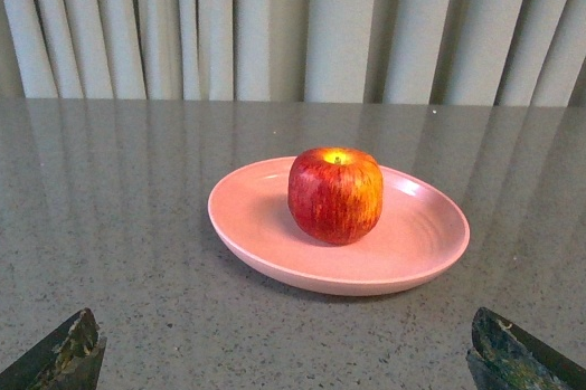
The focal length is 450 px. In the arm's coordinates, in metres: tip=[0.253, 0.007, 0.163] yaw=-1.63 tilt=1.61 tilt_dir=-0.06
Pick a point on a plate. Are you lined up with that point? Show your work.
Plate: pixel (419, 236)
Where the gripper would land if it went straight down: below the image
Error right in the image ≈ 0.141 m
Error up in the image ≈ 0.227 m
Image right, in the arm's axes = (cos(yaw), sin(yaw)) = (cos(-1.63), sin(-1.63)) = (-0.059, -0.998)
Image up, in the arm's axes = (-sin(yaw), cos(yaw)) = (0.998, -0.059)
Move = error right · image right + error up · image up = 0.141 · (-0.059, -0.998) + 0.227 · (0.998, -0.059) = (0.218, -0.154) m
Goal = tip + move = (0.253, 0.007) + (0.218, -0.154) = (0.471, -0.147) m
Distance to move = √(0.218² + (-0.154)²) = 0.267 m
Lined up (within 0.02 m)? 0.267 ≥ 0.02, so no
